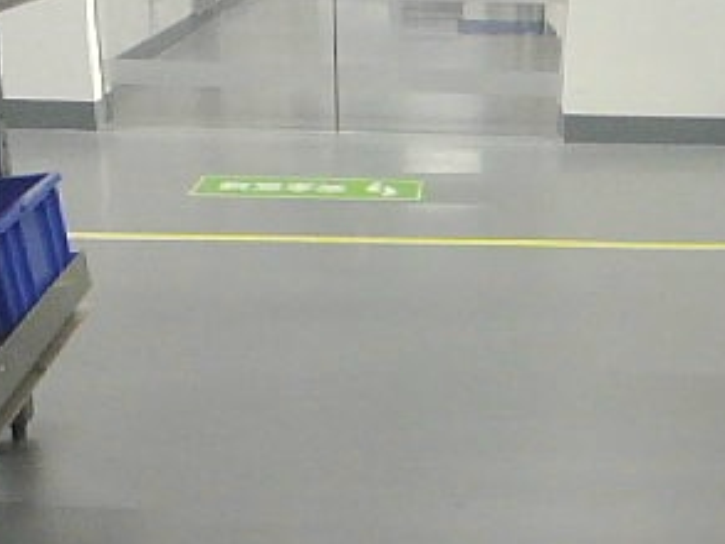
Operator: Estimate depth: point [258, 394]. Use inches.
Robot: ~95.2 inches.
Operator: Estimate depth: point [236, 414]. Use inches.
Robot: ~91.8 inches.
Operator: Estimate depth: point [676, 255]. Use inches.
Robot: ~128.1 inches.
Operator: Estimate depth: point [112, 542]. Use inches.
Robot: ~74.5 inches.
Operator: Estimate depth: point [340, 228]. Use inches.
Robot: ~137.5 inches.
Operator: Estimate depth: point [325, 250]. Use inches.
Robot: ~129.5 inches.
